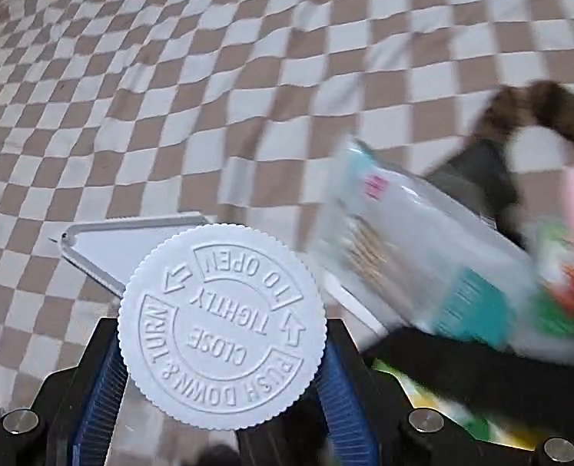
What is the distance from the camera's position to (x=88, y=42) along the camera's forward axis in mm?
526

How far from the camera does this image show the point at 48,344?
13.34 inches

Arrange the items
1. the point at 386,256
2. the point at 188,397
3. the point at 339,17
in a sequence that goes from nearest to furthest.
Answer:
the point at 188,397
the point at 386,256
the point at 339,17

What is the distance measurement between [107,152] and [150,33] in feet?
0.545

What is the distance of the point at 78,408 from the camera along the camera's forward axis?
0.257ft

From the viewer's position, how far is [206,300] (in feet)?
0.336

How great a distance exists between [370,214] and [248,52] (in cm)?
25.2

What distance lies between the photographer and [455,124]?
0.314m

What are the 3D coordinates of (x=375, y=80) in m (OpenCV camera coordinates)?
(0.071, -0.118, 0.354)

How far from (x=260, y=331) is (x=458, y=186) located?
173 mm

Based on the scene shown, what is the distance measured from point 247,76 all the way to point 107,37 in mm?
242

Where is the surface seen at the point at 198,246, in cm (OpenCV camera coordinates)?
(-2.0, 0.3, 10.6)

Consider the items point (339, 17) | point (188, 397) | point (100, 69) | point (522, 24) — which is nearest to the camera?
point (188, 397)

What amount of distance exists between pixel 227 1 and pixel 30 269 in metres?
0.342

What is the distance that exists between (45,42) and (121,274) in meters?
0.416

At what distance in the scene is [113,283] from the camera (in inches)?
13.54

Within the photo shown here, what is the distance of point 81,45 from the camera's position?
527 mm

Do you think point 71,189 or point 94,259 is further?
point 71,189

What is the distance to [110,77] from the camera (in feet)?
1.552

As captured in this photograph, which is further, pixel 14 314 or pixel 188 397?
pixel 14 314

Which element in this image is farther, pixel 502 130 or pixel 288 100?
pixel 288 100

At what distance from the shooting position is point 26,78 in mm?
531

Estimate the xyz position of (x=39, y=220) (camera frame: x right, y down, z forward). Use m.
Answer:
(-0.235, -0.010, 0.409)
